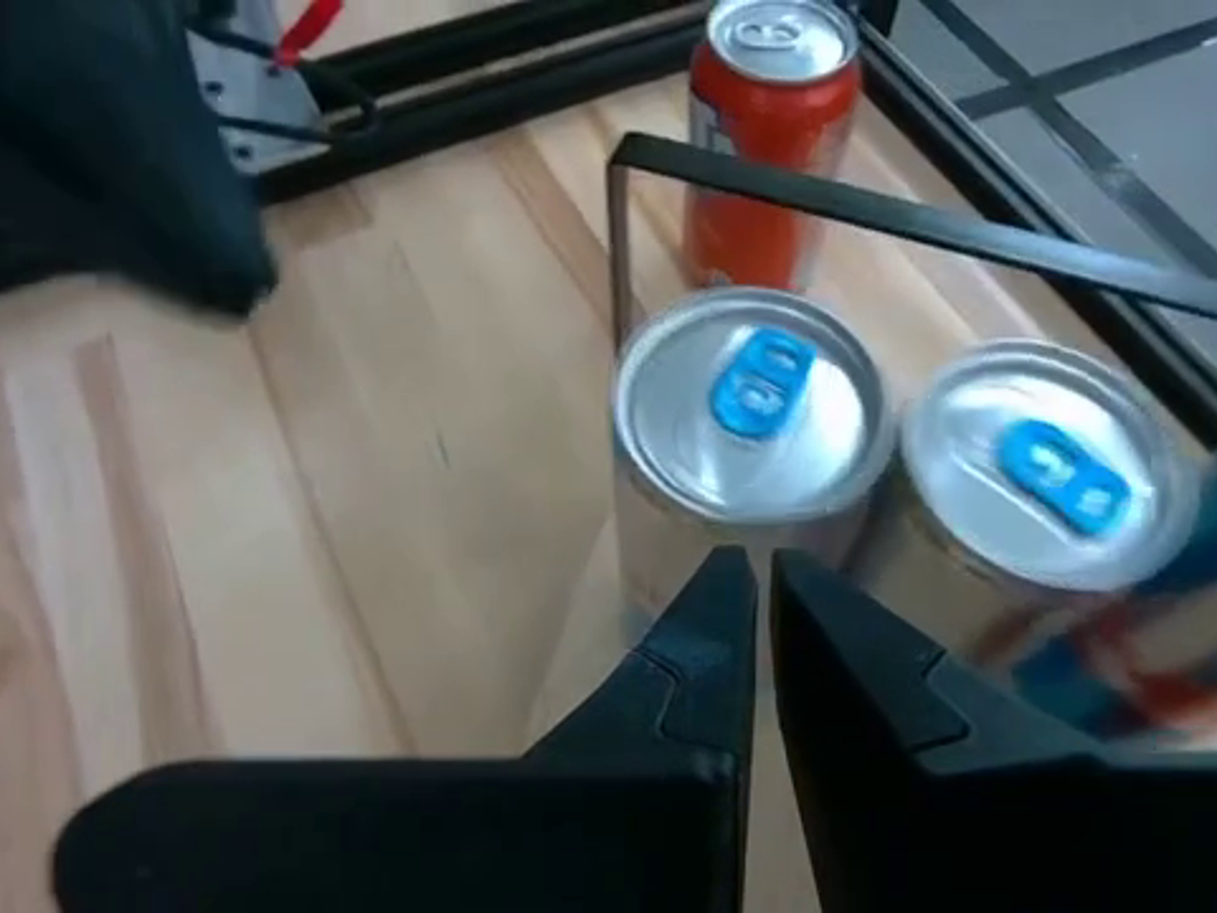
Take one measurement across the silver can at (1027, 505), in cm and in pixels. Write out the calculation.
Actual span ≈ 4.8 cm
Edge pixels: (906, 421), (1137, 581)
Apparent span = √((1137 - 906)² + (581 - 421)²) = 281 px
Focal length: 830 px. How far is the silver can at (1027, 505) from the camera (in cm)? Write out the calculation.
Distance from the camera = focal length · actual span / apparent span = 830 · 4.8 / 281 = 14.2 cm
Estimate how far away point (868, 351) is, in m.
0.160
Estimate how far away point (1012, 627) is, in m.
0.159
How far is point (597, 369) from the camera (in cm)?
37.0
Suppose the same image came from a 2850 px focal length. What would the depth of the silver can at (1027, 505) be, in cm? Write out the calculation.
Distance from the camera = focal length · actual span / apparent span = 2850 · 4.8 / 281 = 48.7 cm
